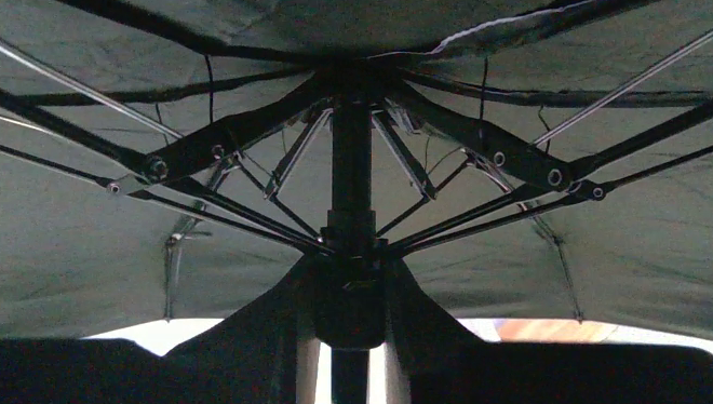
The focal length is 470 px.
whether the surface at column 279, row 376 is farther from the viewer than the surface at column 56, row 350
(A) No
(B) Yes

B

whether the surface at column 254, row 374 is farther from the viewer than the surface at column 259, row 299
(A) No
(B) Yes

A

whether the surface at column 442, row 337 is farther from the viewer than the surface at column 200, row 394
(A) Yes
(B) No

A

